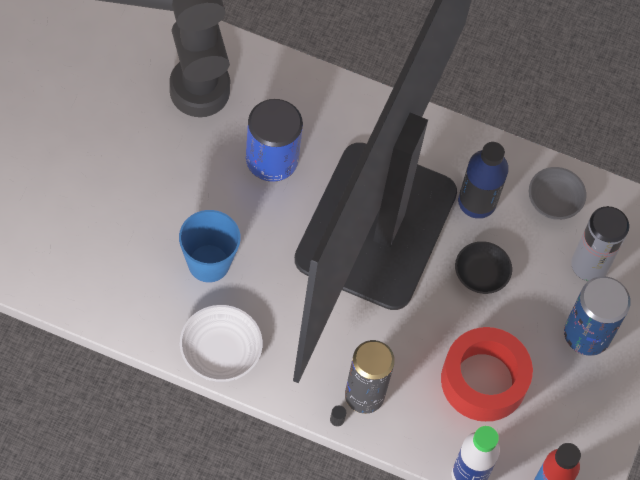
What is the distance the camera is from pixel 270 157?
8.132ft

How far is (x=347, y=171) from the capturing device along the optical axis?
2.551m

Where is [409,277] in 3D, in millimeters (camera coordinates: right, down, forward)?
(122, 51, 2487)

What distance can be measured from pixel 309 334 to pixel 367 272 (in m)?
0.301

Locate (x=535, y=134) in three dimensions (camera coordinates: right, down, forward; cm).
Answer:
(41.5, -20.3, 352.6)

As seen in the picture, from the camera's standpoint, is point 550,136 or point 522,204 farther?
point 550,136

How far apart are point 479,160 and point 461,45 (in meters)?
1.195

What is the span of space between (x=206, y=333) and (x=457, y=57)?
131.7 centimetres

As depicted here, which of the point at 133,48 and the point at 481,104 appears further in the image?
the point at 481,104

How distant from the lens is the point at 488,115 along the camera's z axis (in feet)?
11.606

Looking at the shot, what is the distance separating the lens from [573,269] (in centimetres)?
251.3

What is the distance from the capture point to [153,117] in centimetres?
257.8

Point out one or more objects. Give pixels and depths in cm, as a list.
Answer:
- bowl [221, 343]: 243.4 cm
- can [600, 243]: 240.5 cm

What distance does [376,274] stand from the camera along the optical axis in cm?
248.6

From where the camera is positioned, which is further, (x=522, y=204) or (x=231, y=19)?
(x=231, y=19)

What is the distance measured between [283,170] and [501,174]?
0.988ft

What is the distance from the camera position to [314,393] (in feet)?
7.928

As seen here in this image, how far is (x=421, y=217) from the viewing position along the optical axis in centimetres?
252.8
